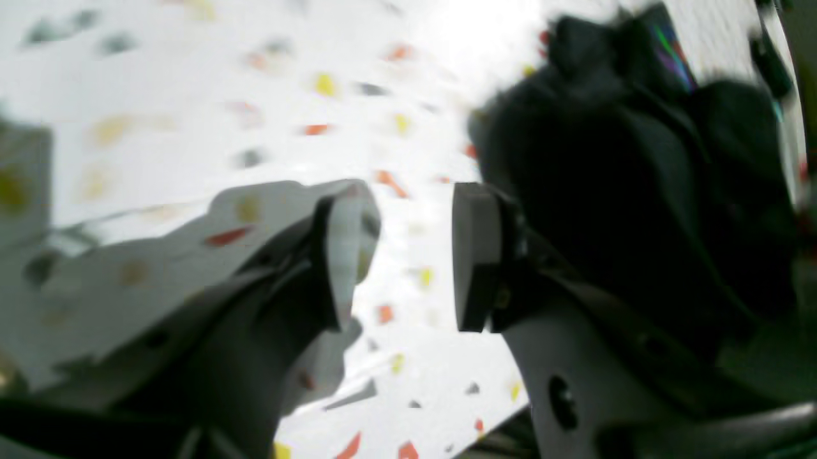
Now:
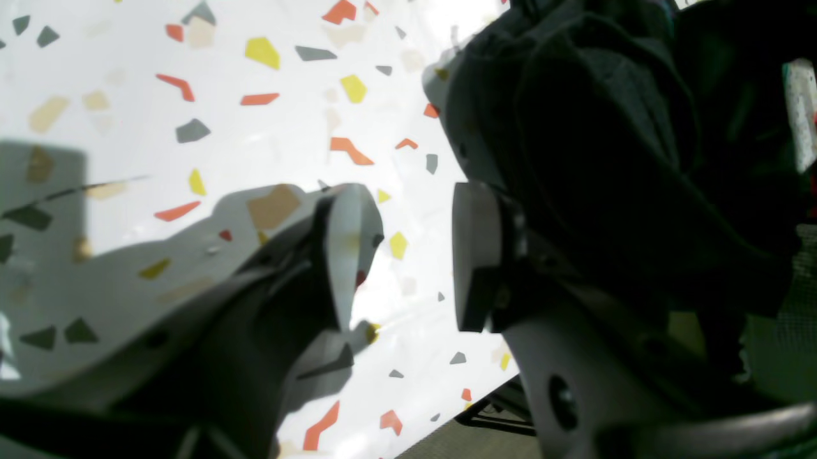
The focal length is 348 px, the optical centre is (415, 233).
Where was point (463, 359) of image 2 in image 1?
[477, 390]
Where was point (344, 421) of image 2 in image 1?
[364, 451]
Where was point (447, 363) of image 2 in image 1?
[463, 393]
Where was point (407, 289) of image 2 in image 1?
[433, 322]
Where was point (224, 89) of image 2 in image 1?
[286, 118]
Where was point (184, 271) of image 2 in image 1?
hidden
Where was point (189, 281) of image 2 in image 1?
hidden
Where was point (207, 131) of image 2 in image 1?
[262, 156]
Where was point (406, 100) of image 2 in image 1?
[448, 138]
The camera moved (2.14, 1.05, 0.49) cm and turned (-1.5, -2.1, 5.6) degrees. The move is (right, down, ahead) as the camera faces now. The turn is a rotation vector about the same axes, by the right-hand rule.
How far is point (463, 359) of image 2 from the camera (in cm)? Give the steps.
Same point in image 1: (477, 390)
Lens distortion: small
Without the rotation = (477, 390) rotated by (1.5, 2.1, -5.6) degrees = (504, 373)
Shift in x = 504 - 463 = 41 px
Pixels from centre = 504 - 415 = 89 px
Depth = (focal length * move right - pixels from centre * move ahead) / shift = (348 * 2.14 - 89 * 0.49) / 41 = (744.72 - 43.61) / 41 = 701.11 / 41 = 17.1 cm
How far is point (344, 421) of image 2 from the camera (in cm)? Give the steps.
Same point in image 1: (364, 451)
Lens distortion: small
Without the rotation = (364, 451) rotated by (1.5, 2.1, -5.6) degrees = (398, 441)
Shift in x = 398 - 344 = 54 px
Pixels from centre = 398 - 415 = -17 px
Depth = (focal length * move right - pixels from centre * move ahead) / shift = (348 * 2.14 - (-17) * 0.49) / 54 = (744.72 - (-8.33)) / 54 = 753.05 / 54 = 13.9 cm
